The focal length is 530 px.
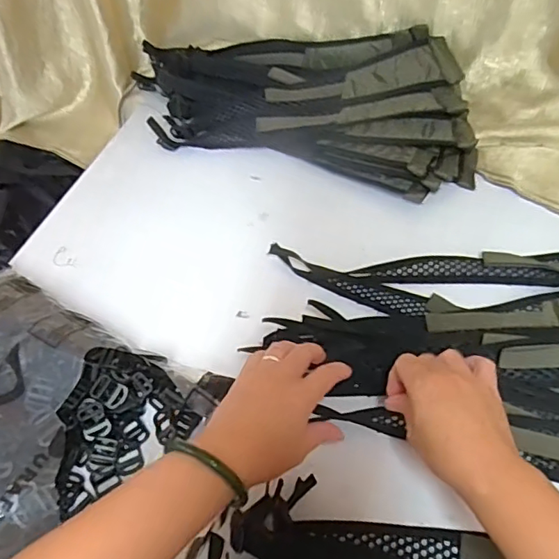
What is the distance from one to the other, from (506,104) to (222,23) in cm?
48.2

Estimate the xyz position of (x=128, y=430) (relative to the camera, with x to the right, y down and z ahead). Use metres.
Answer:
(-0.153, 0.154, 0.538)

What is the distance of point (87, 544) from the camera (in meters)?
0.32

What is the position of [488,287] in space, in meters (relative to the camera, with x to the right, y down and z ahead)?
(0.240, 0.009, 0.608)

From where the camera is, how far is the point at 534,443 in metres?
0.49

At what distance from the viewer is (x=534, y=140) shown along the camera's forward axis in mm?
788

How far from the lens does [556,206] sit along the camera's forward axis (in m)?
0.69

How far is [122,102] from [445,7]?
56.9cm

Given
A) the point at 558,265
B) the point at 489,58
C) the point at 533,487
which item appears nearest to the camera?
the point at 533,487

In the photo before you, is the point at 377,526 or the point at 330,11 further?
the point at 330,11

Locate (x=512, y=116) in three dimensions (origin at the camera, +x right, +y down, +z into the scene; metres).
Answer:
(0.364, -0.254, 0.824)

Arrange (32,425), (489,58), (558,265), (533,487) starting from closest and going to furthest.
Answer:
(533,487) → (32,425) → (558,265) → (489,58)

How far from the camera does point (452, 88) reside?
804 mm

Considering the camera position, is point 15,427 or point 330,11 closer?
point 15,427

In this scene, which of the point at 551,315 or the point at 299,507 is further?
the point at 551,315

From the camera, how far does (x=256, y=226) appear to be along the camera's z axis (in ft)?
2.37

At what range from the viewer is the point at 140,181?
801 millimetres

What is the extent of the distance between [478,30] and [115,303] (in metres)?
0.65

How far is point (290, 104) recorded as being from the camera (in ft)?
2.63

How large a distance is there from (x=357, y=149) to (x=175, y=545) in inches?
23.27

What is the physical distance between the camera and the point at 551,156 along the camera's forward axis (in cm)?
76.4

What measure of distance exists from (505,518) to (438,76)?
0.66 metres

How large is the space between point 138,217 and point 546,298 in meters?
0.53
